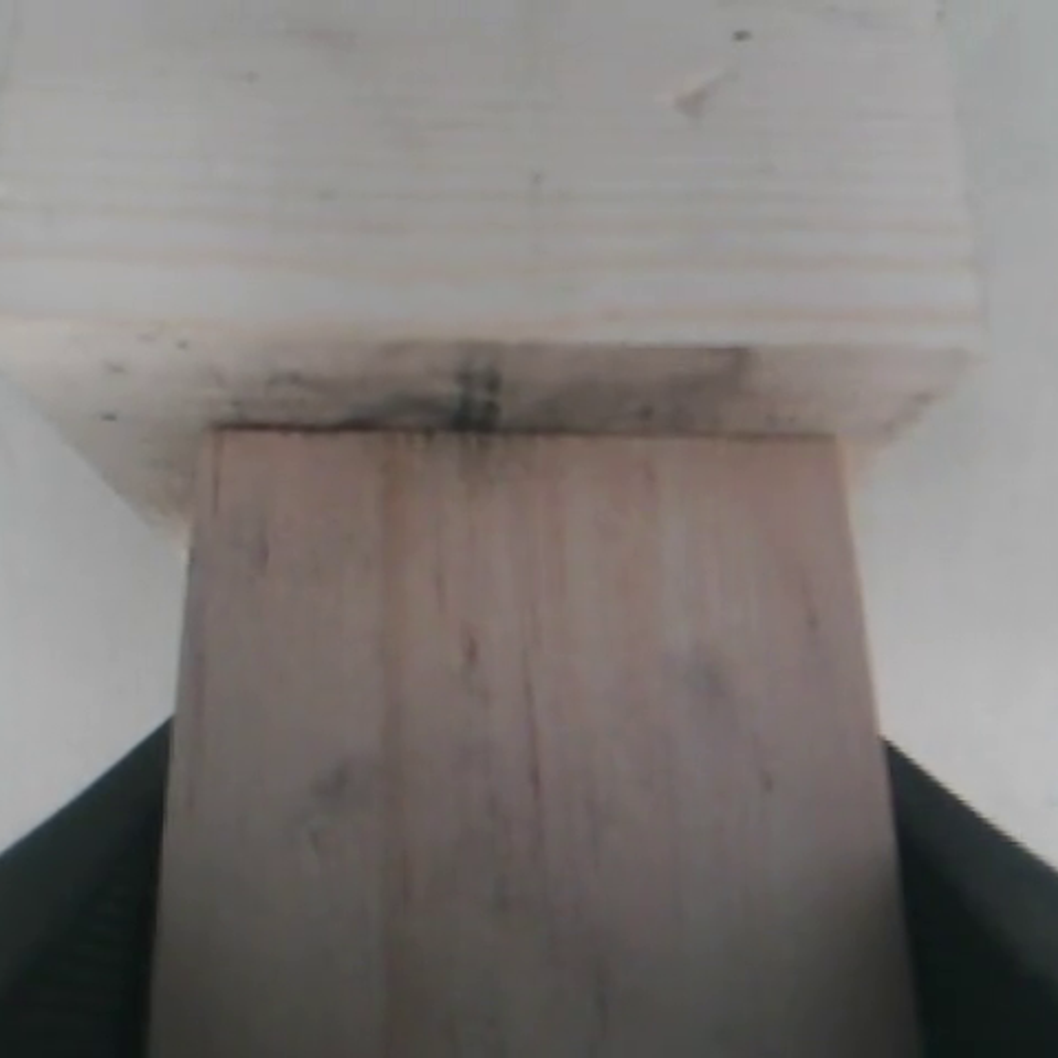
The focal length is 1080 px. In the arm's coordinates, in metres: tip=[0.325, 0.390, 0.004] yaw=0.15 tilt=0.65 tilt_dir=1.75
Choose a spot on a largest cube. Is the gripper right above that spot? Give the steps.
Largest cube: pixel (474, 199)
Spot straight below the gripper: (508, 777)
Error right in the image ≈ -0.003 m
Error up in the image ≈ 0.042 m
Image right, in the arm's axes = (cos(yaw), sin(yaw)) = (cos(0.15), sin(0.15)) = (0.989, 0.149)
Image up, in the arm's axes = (-sin(yaw), cos(yaw)) = (-0.149, 0.989)
Move = error right × image right + error up × image up = -0.003 × (0.989, 0.149) + 0.042 × (-0.149, 0.989) = (-0.009, 0.041) m
New position = tip + move = (0.325, 0.390) + (-0.009, 0.041) = (0.316, 0.431) m
Length of the move = √((-0.009)² + 0.041²) = 0.042 m
Lined up (within 0.02 m)? 0.042 ≥ 0.02, so no
